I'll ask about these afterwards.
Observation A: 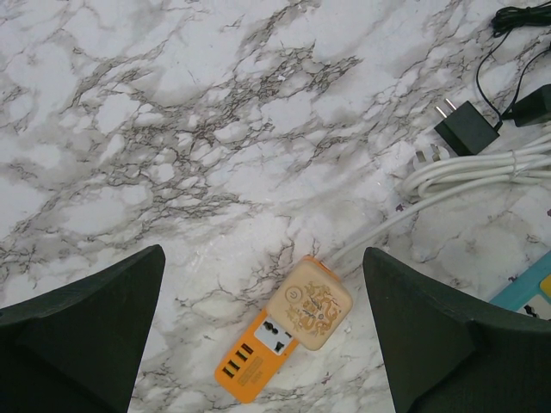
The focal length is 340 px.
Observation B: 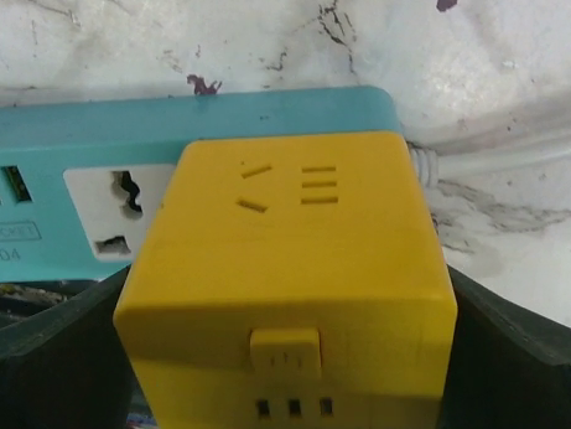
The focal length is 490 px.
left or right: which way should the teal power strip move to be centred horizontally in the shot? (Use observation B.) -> right
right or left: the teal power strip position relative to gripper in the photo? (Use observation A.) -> right
